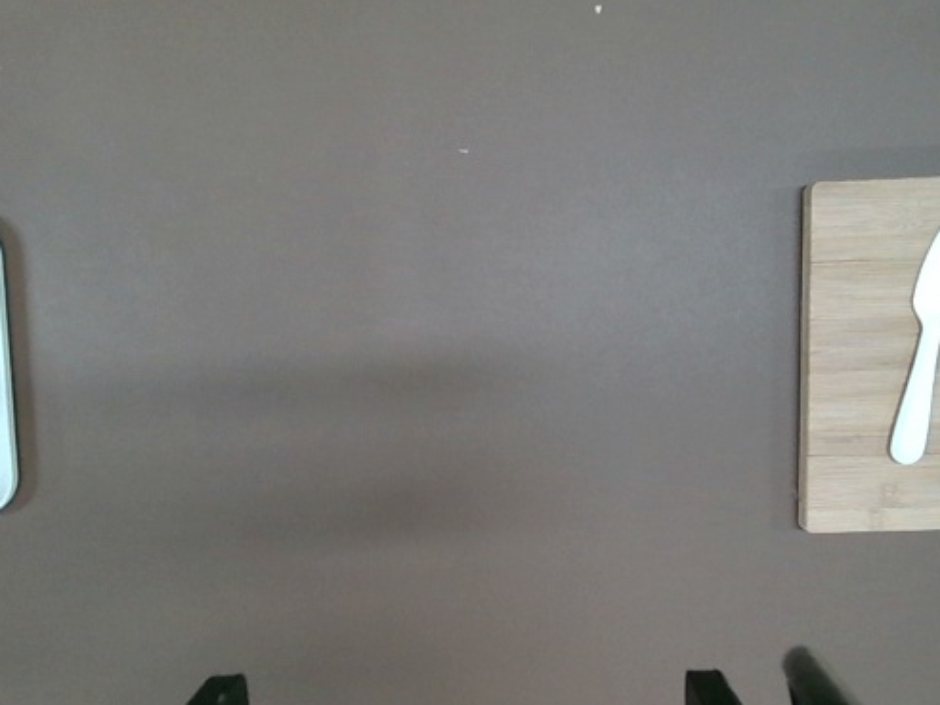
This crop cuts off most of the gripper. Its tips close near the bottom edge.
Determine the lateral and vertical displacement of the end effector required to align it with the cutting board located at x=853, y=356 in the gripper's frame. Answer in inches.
9.7 inches to the right and 2.3 inches up
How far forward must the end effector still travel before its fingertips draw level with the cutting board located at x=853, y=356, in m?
0.346 metres
